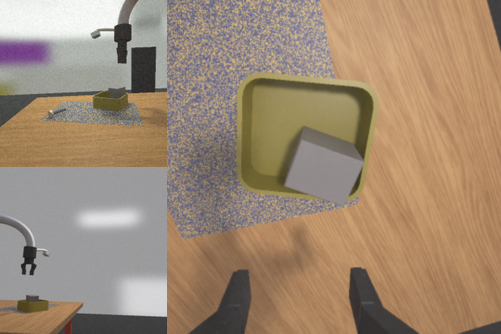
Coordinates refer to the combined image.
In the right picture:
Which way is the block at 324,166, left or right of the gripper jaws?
right
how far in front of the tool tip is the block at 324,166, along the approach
110 millimeters
